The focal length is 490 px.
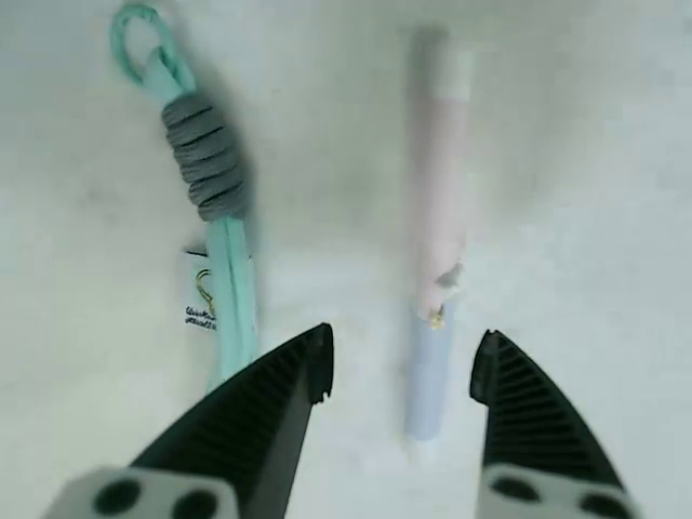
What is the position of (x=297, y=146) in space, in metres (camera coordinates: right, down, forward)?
(-0.018, -0.034, 0.145)

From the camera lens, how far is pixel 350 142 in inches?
5.63

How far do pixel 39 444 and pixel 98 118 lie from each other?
5.80 inches

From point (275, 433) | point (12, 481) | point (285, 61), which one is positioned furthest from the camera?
point (12, 481)

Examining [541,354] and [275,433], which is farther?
[541,354]

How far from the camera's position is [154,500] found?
71mm

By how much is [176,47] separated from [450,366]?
13.2 centimetres

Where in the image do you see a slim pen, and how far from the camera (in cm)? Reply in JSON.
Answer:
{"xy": [439, 216], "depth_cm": 14.5}

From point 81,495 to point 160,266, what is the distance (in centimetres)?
10.3

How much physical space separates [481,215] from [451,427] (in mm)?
84

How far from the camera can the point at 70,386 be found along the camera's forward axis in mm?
191

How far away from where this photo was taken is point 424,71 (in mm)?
134

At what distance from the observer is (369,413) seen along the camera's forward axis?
0.18m

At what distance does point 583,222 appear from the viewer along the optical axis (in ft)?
0.48

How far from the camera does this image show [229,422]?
9.2 cm

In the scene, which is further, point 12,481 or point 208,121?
point 12,481

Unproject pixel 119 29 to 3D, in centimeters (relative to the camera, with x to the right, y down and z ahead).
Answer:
(-6.5, -6.3, 13.4)

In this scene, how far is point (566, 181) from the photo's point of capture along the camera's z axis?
5.61 inches
